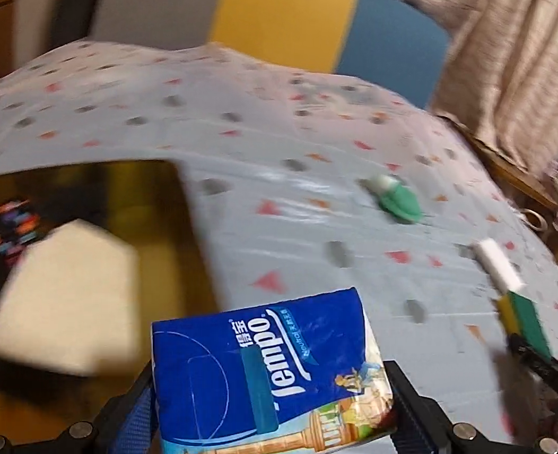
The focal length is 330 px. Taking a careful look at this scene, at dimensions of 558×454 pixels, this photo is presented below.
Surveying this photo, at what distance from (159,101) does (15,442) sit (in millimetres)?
489

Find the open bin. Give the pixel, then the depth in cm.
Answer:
[29,287], 15.4 cm

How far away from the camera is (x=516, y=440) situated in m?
0.21

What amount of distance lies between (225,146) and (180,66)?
301 millimetres

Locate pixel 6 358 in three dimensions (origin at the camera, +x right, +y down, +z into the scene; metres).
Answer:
(-0.153, 0.066, 0.123)

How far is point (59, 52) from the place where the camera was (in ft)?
1.97

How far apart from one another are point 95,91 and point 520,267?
781mm

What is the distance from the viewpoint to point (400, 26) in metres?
0.86

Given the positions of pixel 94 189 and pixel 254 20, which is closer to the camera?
pixel 94 189

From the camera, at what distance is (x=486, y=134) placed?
3.380 ft

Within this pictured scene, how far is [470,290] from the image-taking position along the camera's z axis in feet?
1.21

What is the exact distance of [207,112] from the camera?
1.675ft

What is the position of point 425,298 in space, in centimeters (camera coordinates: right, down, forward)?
(16.1, 7.4, 32.4)

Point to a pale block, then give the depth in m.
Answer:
(64, 297), 0.168 m

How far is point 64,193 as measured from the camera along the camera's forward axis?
0.773 ft

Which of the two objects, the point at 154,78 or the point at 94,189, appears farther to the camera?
the point at 154,78

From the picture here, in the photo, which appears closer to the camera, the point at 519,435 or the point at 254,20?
the point at 519,435

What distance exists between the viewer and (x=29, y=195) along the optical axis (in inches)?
8.71

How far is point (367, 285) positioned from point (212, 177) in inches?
7.75
